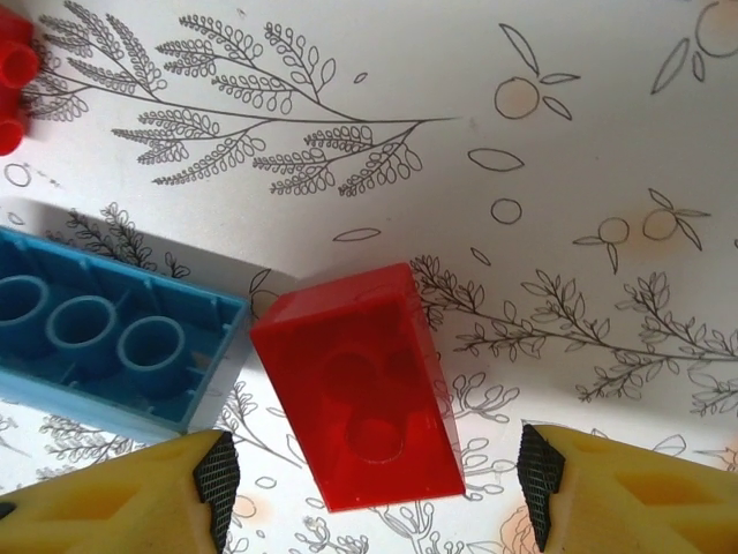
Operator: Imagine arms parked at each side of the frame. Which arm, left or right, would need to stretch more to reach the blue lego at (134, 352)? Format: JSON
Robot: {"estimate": "right"}
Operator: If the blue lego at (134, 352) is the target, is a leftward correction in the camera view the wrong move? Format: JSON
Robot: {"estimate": "no"}
